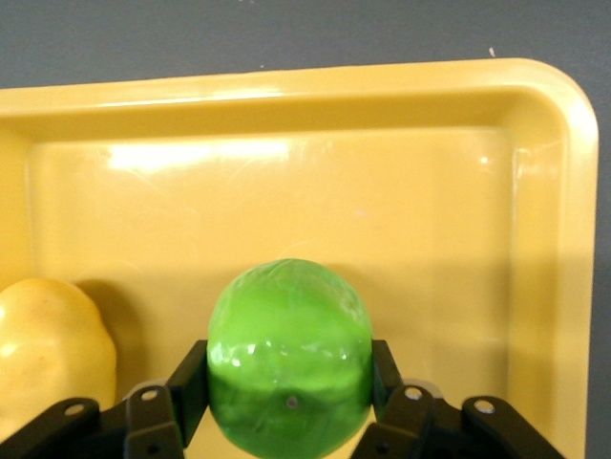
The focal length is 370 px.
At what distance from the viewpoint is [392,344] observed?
0.680 ft

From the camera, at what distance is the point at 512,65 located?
0.531 feet

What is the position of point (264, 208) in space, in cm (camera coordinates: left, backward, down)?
(2.5, -21.3, -1.3)

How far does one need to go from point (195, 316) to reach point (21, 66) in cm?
19.3

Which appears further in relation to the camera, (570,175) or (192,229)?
(192,229)

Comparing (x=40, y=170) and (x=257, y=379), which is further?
(x=40, y=170)

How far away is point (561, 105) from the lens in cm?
16.1

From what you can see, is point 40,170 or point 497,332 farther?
point 40,170

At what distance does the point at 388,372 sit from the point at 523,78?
139 mm

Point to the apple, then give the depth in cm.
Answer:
[288, 359], 13.4 cm

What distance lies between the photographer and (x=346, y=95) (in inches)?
6.86

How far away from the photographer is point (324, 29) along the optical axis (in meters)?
0.202

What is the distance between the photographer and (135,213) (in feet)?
0.737

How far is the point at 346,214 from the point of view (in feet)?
0.677

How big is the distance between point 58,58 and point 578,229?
303 mm

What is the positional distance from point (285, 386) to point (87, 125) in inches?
7.20

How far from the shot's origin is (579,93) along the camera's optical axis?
0.159 metres

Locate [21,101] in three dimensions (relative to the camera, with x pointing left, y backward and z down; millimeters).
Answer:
(154, -197, -70)
